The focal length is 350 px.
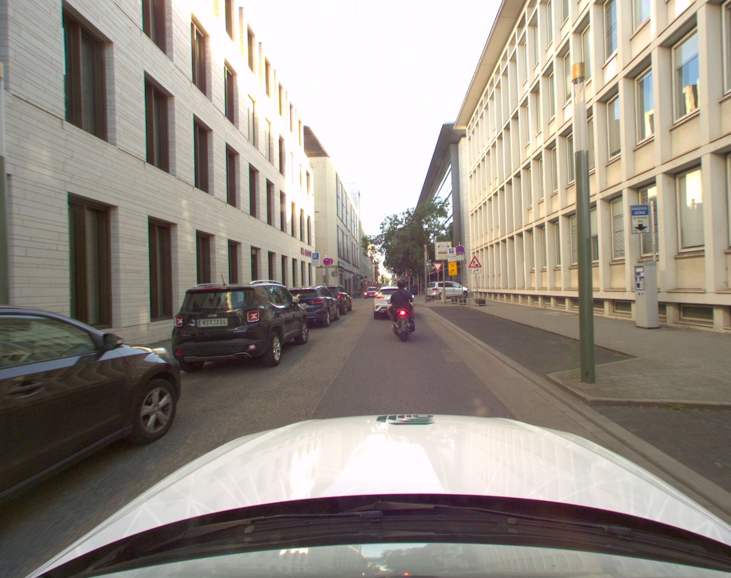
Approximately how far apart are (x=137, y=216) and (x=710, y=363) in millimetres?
12937

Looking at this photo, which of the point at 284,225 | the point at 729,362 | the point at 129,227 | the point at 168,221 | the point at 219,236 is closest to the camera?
the point at 729,362

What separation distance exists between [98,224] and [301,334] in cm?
562

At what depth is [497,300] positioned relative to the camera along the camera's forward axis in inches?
889

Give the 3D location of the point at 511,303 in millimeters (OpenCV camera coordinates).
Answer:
(8774, 843, 19835)

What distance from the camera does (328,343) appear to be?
9437mm

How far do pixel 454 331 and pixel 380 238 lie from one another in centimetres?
3582

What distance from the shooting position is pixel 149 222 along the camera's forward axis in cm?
1062

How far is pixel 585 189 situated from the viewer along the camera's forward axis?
14.8 feet

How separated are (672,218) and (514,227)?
10640mm

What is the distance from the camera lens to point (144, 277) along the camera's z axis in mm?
10270

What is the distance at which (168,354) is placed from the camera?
4313 millimetres

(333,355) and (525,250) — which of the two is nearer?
(333,355)

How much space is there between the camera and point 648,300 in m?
7.96

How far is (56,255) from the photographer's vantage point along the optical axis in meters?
7.74

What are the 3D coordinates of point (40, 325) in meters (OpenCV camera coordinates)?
(-2.41, 0.27, 2.88)

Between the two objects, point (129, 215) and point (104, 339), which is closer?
point (104, 339)

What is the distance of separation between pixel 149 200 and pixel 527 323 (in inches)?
475

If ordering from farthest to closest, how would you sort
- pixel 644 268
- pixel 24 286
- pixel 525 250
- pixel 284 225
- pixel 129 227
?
1. pixel 284 225
2. pixel 525 250
3. pixel 129 227
4. pixel 644 268
5. pixel 24 286

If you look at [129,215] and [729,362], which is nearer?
[729,362]

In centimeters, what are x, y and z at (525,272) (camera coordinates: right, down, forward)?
(835, -87, 1711)

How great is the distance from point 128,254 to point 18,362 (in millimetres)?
8077

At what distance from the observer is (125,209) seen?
957 cm
